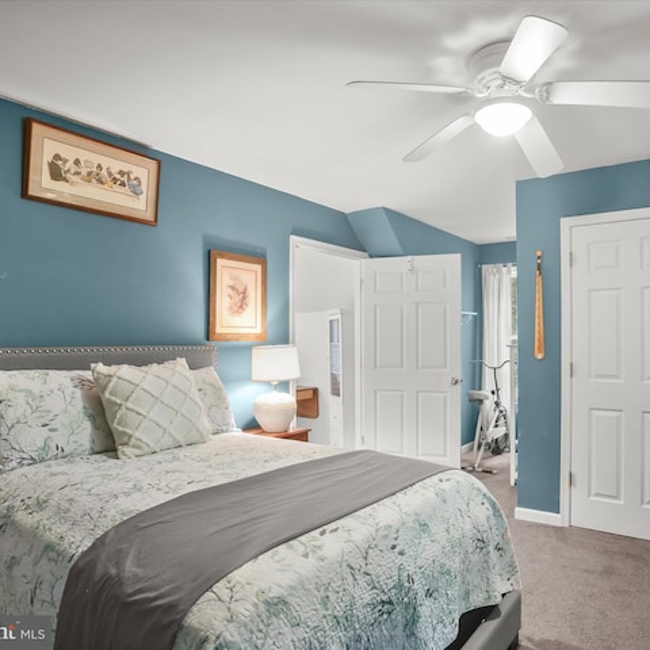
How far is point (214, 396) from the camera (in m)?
2.840
